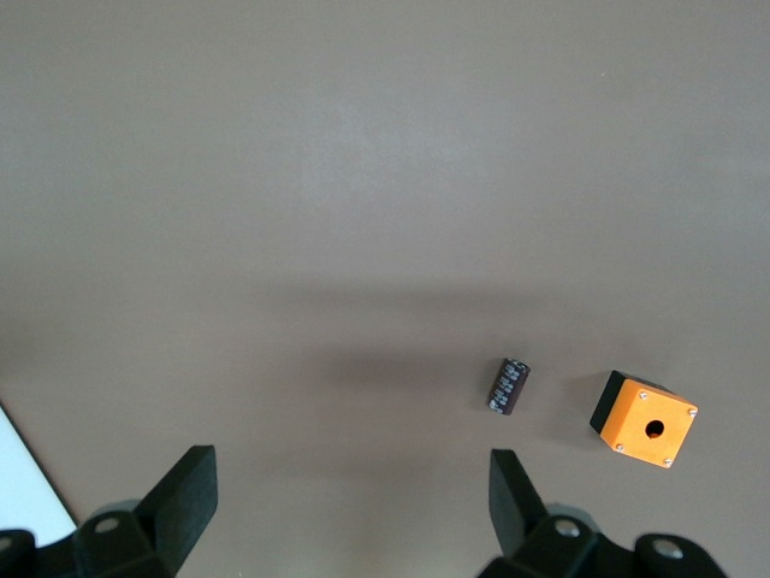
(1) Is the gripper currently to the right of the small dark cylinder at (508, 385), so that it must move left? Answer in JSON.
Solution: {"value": false}
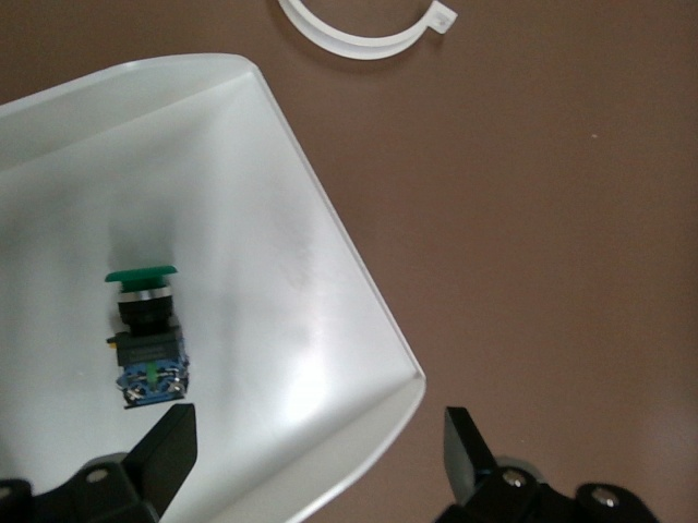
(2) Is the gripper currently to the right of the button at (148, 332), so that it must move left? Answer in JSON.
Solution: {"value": true}
